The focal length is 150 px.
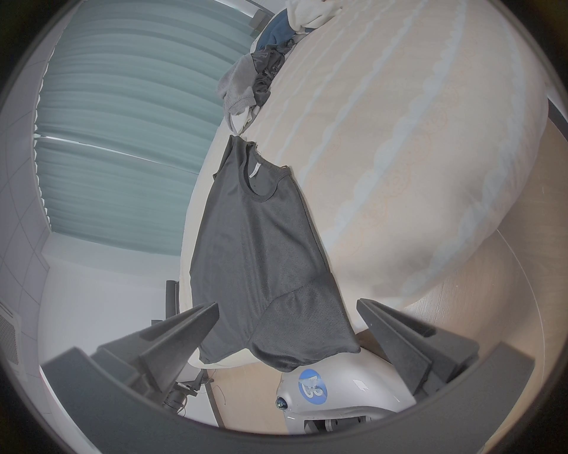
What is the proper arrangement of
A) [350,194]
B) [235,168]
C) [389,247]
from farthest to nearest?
1. [235,168]
2. [350,194]
3. [389,247]

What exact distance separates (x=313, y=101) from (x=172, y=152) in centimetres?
178.1

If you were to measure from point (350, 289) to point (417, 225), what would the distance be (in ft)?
0.220

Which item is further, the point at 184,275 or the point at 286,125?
the point at 184,275

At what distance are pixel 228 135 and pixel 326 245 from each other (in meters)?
0.680

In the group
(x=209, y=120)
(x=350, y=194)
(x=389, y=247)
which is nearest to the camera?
(x=389, y=247)

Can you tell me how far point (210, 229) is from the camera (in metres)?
0.423

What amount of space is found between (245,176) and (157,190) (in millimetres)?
1967

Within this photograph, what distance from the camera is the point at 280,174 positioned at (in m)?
0.200

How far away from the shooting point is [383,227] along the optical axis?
0.318 ft

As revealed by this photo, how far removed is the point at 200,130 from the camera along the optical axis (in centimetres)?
126.7

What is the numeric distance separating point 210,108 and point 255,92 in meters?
1.330

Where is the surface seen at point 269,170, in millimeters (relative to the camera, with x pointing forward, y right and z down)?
(233, -23, -90)

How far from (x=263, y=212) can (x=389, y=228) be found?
0.163 meters

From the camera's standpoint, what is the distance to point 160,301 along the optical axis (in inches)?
70.19

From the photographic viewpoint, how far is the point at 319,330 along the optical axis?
12.2cm

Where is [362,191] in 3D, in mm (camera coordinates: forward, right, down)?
(112, 63, -28)

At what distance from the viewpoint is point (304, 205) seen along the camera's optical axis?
159 mm

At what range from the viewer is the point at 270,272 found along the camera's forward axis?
0.599 ft

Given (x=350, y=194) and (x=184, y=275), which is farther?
(x=184, y=275)

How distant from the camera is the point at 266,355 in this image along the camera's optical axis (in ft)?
0.541

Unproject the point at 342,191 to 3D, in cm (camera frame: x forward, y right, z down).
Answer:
(12.7, 5.2, -3.1)

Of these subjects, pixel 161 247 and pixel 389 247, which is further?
pixel 161 247
